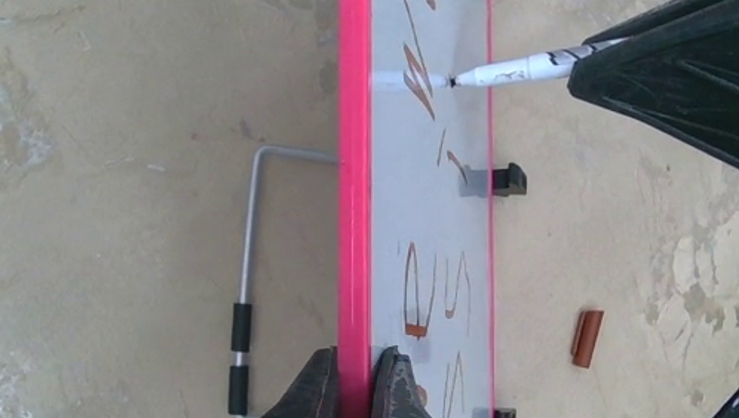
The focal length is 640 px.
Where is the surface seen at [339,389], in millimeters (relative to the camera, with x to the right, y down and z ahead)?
(-6, 34, 117)

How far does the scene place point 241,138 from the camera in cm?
36.4

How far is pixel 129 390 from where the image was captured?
32.9 cm

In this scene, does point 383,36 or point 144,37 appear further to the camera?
point 144,37

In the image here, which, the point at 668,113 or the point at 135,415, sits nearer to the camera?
the point at 668,113

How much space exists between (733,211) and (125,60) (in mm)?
460

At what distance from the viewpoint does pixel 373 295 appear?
131 mm

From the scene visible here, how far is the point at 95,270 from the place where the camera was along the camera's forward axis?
0.330 m

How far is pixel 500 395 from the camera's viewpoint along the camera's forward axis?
410mm

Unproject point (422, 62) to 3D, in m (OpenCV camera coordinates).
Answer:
(0.016, -0.044, 0.196)

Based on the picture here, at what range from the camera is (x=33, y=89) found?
0.329 m

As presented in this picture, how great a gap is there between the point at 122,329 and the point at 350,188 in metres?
0.246

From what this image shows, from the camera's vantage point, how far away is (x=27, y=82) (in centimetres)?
32.8

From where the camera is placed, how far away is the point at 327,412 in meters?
0.102

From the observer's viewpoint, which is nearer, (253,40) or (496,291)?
(253,40)

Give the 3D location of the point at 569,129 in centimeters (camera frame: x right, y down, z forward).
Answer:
(14.2, -5.6, 45.1)

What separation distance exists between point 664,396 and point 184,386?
347 millimetres

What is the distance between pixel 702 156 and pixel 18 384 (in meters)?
0.490

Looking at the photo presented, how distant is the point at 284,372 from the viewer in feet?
1.175

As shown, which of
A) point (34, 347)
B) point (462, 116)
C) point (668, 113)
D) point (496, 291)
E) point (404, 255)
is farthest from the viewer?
point (496, 291)

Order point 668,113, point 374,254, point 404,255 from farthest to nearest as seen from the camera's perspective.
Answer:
point 668,113 → point 404,255 → point 374,254

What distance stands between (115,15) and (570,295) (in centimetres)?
33.1

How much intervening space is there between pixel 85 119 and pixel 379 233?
253 millimetres
